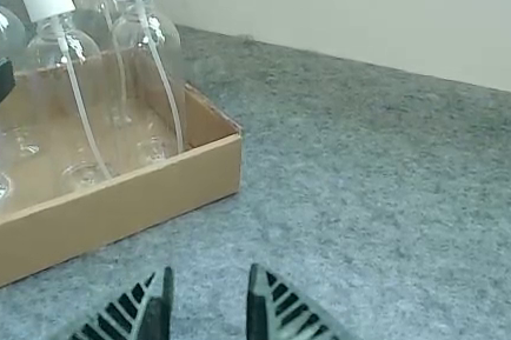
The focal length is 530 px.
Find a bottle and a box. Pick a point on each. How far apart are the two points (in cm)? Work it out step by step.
Bottle: at (145, 37), depth: about 28.8 cm
Box: at (40, 228), depth: about 25.6 cm
Offset across the image: about 11.1 cm
Depth offset = 28.8 - 25.6 = 3.2 cm
Total distance = sqrt(offset across the image^2 + depth offset^2) = sqrt(11.1^2 + 3.2^2) = 11.6 cm
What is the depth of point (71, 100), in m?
0.283
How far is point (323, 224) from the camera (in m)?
0.296
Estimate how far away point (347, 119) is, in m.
0.382
